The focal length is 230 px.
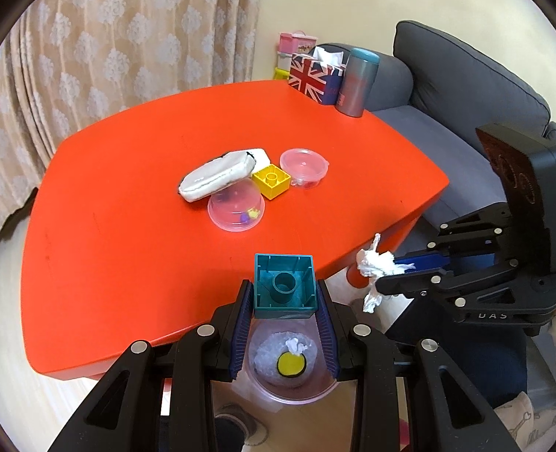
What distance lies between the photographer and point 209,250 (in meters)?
0.209

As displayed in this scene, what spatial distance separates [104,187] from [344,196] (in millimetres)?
328

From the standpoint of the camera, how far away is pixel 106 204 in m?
0.228

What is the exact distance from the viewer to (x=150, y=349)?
0.063 metres

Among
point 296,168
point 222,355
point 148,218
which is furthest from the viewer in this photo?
point 296,168

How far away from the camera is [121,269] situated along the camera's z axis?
7.16 inches

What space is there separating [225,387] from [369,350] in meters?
0.580

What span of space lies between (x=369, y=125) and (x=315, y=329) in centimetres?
50.5

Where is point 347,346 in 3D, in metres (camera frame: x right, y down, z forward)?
(0.025, 0.043, 0.071)

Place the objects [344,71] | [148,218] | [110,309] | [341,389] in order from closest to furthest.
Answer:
[110,309]
[148,218]
[344,71]
[341,389]

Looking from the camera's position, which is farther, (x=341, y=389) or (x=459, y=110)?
(x=459, y=110)

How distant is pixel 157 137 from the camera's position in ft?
1.063

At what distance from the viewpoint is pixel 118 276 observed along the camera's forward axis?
0.177 m

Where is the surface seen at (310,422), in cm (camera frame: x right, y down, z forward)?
(8.2, 52.4, 43.3)

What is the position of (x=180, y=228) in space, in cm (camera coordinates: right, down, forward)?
(-10.2, 0.2, 22.0)

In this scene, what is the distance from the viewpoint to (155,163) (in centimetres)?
28.1

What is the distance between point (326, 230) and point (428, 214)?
482 millimetres

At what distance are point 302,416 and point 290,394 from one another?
0.342ft

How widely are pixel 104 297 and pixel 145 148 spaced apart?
0.798 ft

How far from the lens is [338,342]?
0.072m

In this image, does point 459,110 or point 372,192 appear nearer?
point 372,192

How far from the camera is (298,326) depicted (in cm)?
54.9

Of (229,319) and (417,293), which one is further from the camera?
(417,293)
